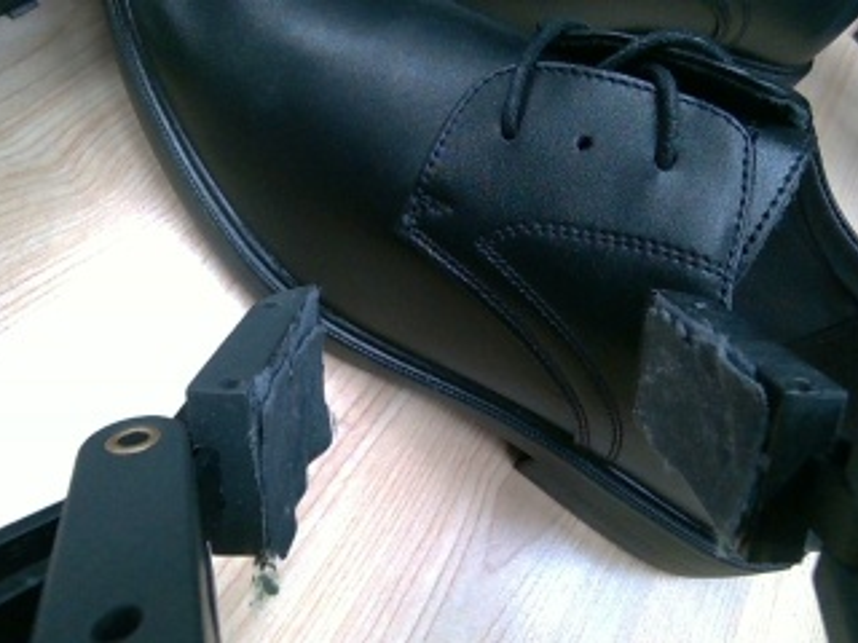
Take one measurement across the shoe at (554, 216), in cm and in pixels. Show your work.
Real size ≈ 10.7 cm
Edge pixels: (431, 385), (687, 34)
Apparent size = sqrt((687 - 431)^2 + (385 - 34)^2) = 434 px
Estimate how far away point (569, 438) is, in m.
0.164
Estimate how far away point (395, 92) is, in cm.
14.0
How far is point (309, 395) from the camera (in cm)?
9.5
